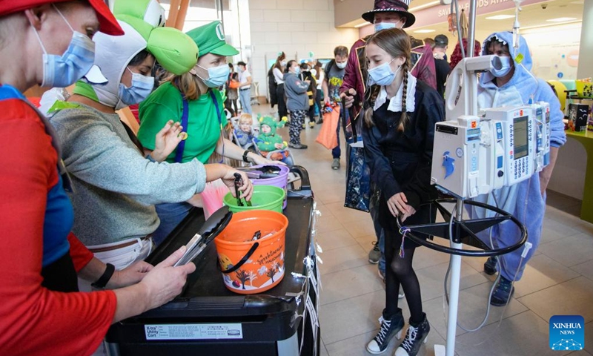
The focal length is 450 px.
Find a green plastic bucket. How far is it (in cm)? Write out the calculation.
Position in the image: (259, 199)
Edge pixels: (224, 204), (283, 196)
Size in pixels = √((283 − 224)² + (204 − 196)²) = 60 px
Real size ≈ 20.2 cm
Distance = focal length × real size ÷ size in pixels = 450 × 20.2 ÷ 60 = 151.5 cm
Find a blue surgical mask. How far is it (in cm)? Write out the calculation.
Position in the image: (67, 60)
Edge pixels: (47, 87), (86, 35)
Size in pixels = √((86 − 47)² + (87 − 35)²) = 65 px
Real size ≈ 13.6 cm
Distance = focal length × real size ÷ size in pixels = 450 × 13.6 ÷ 65 = 94.2 cm
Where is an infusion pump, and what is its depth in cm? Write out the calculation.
Position in the image: (491, 150)
Edge pixels: (431, 175), (548, 126)
Size in pixels = √((548 − 431)² + (175 − 126)²) = 127 px
Real size ≈ 34.7 cm
Distance = focal length × real size ÷ size in pixels = 450 × 34.7 ÷ 127 = 123.0 cm
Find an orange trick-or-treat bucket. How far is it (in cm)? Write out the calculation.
Position in the image: (253, 251)
Edge pixels: (242, 294), (262, 210)
Size in pixels = √((262 − 242)² + (294 − 210)²) = 86 px
Real size ≈ 21.7 cm
Distance = focal length × real size ÷ size in pixels = 450 × 21.7 ÷ 86 = 113.5 cm
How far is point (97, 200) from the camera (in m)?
1.281
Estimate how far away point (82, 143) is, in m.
1.152
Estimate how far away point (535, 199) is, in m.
2.041
